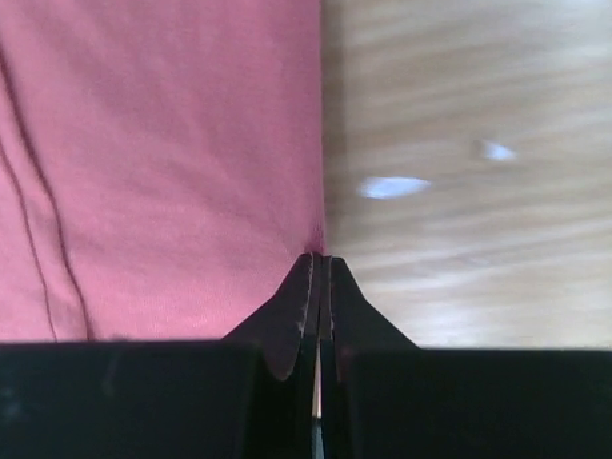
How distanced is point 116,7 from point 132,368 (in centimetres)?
12.2

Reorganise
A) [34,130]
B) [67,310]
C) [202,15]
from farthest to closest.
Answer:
[67,310], [34,130], [202,15]

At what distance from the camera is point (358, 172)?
148 millimetres

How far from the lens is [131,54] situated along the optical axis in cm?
13.8

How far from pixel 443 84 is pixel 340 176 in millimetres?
38

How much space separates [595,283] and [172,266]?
0.438 ft

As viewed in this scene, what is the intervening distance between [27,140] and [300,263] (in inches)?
3.53

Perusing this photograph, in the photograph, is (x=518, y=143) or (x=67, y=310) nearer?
(x=518, y=143)

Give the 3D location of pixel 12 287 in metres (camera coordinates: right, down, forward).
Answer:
(-0.103, 0.020, 0.188)

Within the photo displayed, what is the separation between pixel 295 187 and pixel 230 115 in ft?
0.09

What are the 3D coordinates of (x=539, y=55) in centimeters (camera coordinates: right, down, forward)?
(5.7, -4.3, 12.4)

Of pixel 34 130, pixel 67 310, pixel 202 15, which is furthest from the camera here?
pixel 67 310

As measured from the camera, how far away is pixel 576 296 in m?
0.16

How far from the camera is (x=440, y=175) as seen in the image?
0.475ft

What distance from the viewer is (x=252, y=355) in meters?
0.04

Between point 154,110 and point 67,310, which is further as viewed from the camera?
point 67,310

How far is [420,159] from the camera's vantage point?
14.3 centimetres

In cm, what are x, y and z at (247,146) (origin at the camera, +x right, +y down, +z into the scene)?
(-1.6, -2.3, 14.7)

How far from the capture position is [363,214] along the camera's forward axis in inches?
6.11

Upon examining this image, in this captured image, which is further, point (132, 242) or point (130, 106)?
point (132, 242)

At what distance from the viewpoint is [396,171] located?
0.478ft

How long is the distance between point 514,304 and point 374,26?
0.322ft

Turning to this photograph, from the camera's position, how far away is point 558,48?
0.12m
